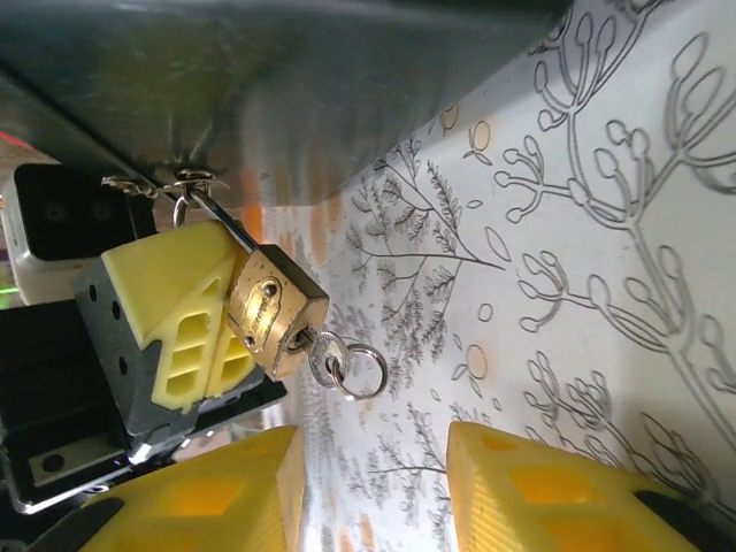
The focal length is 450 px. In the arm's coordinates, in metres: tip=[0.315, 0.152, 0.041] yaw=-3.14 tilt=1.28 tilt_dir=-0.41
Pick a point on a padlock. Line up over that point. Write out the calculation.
Padlock: pixel (271, 312)
Where the gripper would land: (504, 426)
Offset right in the image ≈ -0.036 m
Offset up in the image ≈ 0.025 m
Image right, in the arm's axes = (cos(yaw), sin(yaw)) = (cos(-3.14), sin(-3.14)) = (-1.000, -0.002)
Image up, in the arm's axes = (-sin(yaw), cos(yaw)) = (0.002, -1.000)
Move = offset right × image right + offset up × image up = -0.036 × (-1.000, -0.002) + 0.025 × (0.002, -1.000) = (0.036, -0.025) m
Target = tip + move = (0.315, 0.152) + (0.036, -0.025) = (0.351, 0.127) m
Distance to move = √(0.036² + (-0.025)²) = 0.044 m
Lined up before moving (within 0.02 m)? 0.044 ≥ 0.02, so no
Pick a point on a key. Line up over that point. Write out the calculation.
Key: pixel (331, 362)
Where the gripper would land: (504, 426)
Offset right in the image ≈ -0.027 m
Offset up in the image ≈ 0.012 m
Image right, in the arm's axes = (cos(yaw), sin(yaw)) = (cos(-3.14), sin(-3.14)) = (-1.000, -0.002)
Image up, in the arm's axes = (-sin(yaw), cos(yaw)) = (0.002, -1.000)
Move = offset right × image right + offset up × image up = -0.027 × (-1.000, -0.002) + 0.012 × (0.002, -1.000) = (0.027, -0.012) m
Target = tip + move = (0.315, 0.152) + (0.027, -0.012) = (0.342, 0.140) m
Distance to move = √(0.027² + (-0.012)²) = 0.030 m
Lined up before moving (within 0.02 m)? 0.030 ≥ 0.02, so no
